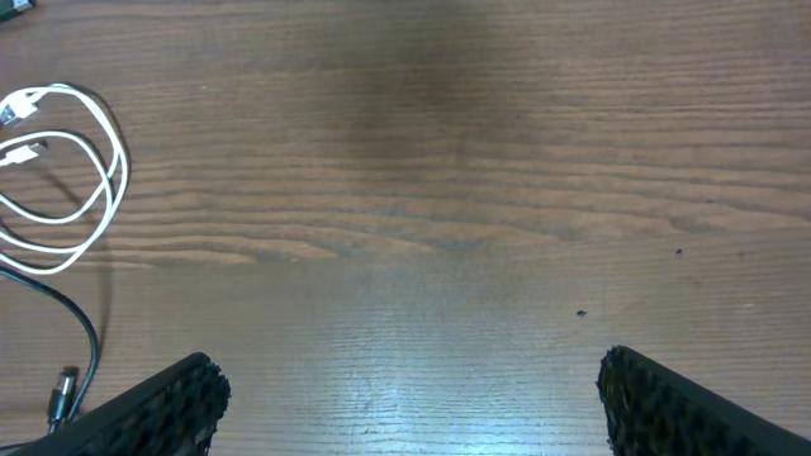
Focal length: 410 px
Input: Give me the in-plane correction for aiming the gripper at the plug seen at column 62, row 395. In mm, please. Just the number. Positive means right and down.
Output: [-251, 167]
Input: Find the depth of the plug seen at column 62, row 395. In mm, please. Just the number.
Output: 296
